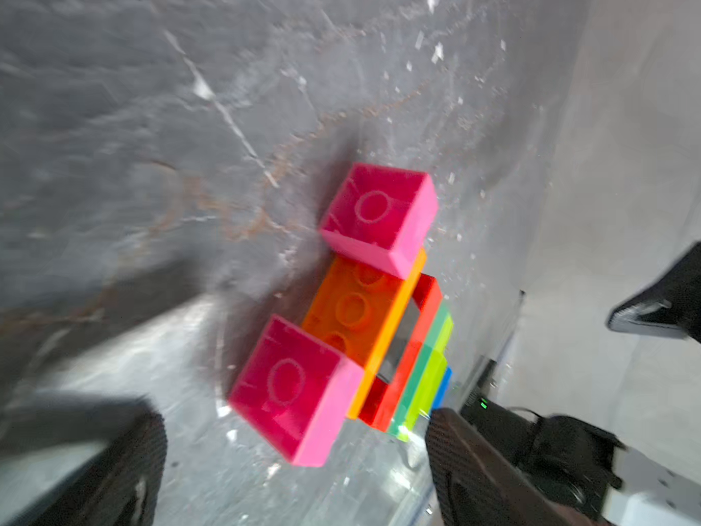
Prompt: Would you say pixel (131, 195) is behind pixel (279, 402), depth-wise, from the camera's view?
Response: No.

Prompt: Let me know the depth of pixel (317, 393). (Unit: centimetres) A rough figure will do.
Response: 10cm.

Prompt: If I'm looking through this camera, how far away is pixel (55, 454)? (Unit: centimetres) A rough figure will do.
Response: 7cm.

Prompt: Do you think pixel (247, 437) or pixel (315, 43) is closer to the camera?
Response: Pixel (315, 43).

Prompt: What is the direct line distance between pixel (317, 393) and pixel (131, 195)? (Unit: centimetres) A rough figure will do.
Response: 7cm.

